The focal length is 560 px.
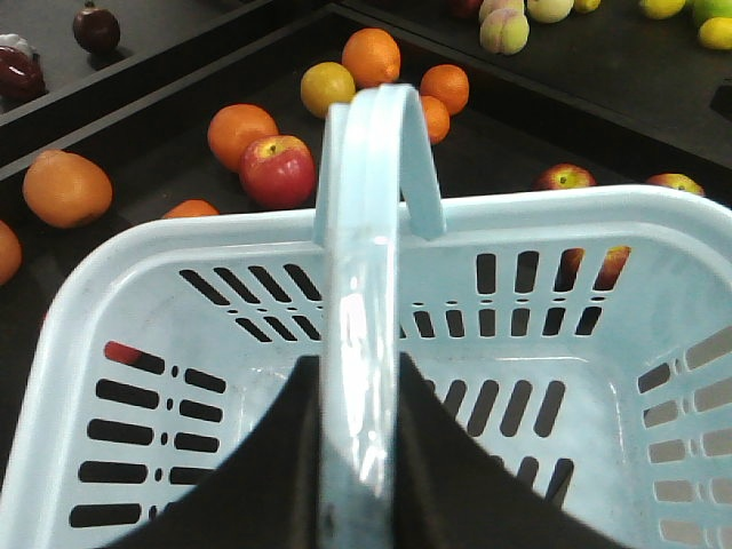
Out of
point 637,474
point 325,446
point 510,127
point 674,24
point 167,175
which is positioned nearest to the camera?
point 325,446

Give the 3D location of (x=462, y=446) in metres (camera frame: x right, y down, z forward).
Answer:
(0.015, 0.028, 0.081)

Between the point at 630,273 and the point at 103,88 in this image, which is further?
the point at 103,88

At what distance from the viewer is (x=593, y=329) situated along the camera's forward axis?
294mm

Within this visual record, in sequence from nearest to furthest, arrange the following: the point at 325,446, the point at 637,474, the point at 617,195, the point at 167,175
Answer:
1. the point at 325,446
2. the point at 617,195
3. the point at 637,474
4. the point at 167,175

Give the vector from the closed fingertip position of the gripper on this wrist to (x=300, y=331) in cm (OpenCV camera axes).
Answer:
(-3.2, 1.6, 19.9)

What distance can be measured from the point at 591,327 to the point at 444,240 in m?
0.120

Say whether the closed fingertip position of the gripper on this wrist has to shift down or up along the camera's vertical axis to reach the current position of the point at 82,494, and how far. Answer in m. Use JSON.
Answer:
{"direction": "down", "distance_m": 0.067}

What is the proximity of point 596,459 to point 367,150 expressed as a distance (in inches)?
9.91

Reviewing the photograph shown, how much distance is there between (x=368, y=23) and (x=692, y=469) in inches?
33.30

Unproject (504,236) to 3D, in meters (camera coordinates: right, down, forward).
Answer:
(0.058, -0.006, 0.220)

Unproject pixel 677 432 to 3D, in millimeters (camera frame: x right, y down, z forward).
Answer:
(138, 79, 247)

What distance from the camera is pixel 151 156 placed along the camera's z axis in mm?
815

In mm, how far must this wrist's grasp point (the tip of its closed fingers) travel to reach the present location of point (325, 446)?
30

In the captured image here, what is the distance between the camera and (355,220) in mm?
107

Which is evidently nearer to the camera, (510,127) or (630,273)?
(630,273)

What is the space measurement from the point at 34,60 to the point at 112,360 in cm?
94.5

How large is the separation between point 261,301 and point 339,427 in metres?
0.203

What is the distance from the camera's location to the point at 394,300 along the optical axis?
10.2cm

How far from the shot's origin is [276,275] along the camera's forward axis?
0.257 meters

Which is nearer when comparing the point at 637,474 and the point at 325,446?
the point at 325,446

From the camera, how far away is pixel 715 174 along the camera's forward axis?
679 mm

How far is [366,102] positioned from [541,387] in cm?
24.4

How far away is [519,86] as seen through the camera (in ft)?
2.631

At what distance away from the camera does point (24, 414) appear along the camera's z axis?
214 mm

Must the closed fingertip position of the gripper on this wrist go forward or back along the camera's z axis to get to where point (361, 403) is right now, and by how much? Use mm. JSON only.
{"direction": "back", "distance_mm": 29}

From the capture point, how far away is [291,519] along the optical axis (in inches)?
2.52
